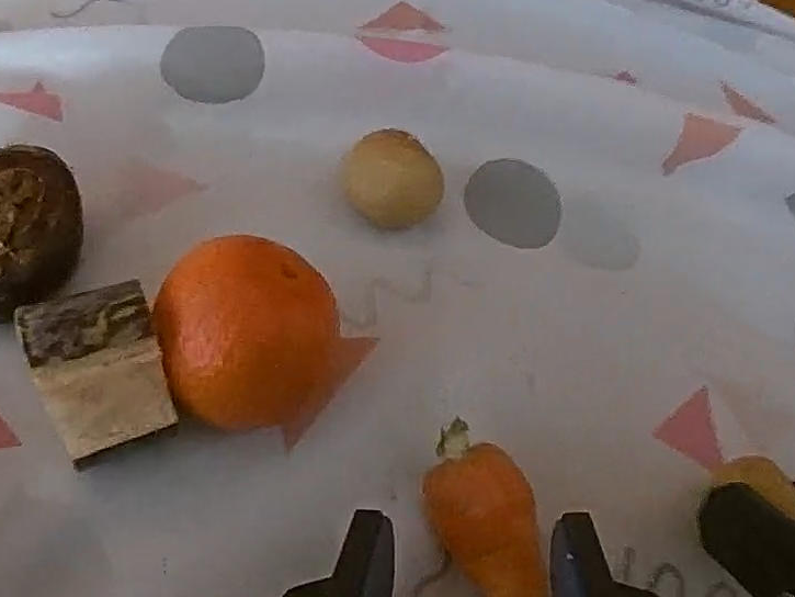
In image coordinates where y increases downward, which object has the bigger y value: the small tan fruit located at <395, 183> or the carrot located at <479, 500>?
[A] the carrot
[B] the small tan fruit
[A] the carrot
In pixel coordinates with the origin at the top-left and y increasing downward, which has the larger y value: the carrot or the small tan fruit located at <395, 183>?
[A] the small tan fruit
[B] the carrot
[B] the carrot
